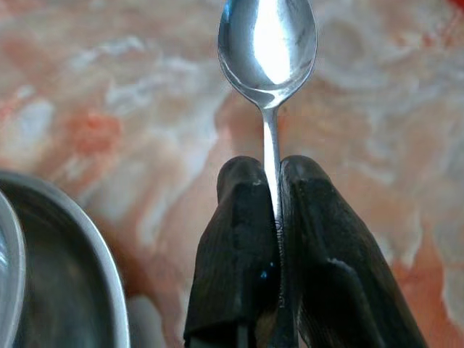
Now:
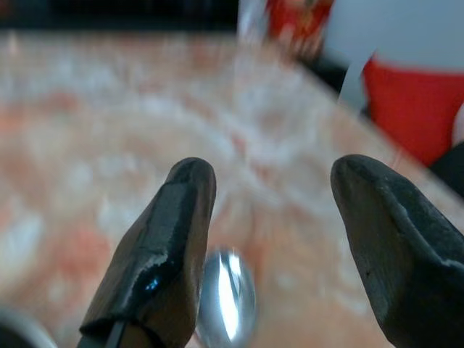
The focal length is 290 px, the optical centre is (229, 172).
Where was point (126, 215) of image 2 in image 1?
[135, 96]
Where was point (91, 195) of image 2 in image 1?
[97, 78]
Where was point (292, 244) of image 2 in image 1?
[315, 118]
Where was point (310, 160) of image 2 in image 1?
[343, 27]
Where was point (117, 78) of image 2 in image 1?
out of view
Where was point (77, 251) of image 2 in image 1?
[90, 133]
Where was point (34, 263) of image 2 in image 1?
[50, 145]
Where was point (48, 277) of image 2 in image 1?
[64, 157]
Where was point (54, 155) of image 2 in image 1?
[54, 40]
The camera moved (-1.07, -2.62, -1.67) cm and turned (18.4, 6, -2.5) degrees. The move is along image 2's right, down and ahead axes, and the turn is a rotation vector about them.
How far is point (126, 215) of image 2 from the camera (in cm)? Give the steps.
In image 1: (135, 96)
Lens distortion: small
Corrected for the turn = (135, 96) rotated by (-18.4, -6, 2.5) degrees = (105, 185)
Disparity in y = 185 - 215 = -30 px
Pixels from centre = 185 - 172 = 13 px
Depth = (focal length * move down - pixels from centre * move ahead) / disparity = (290 * (-2.62) - 13 * (-1.67)) / (-30) = (-759.8 - (-21.71)) / (-30) = -738.09 / (-30) = 24.6 cm
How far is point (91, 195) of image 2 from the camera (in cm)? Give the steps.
In image 1: (97, 78)
Lens distortion: small
Corrected for the turn = (97, 78) rotated by (-18.4, -6, 2.5) degrees = (69, 166)
Disparity in y = 166 - 195 = -29 px
Pixels from centre = 166 - 172 = -6 px
Depth = (focal length * move down - pixels from centre * move ahead) / disparity = (290 * (-2.62) - (-6) * (-1.67)) / (-29) = (-759.8 - 10.02) / (-29) = -769.82 / (-29) = 26.5 cm
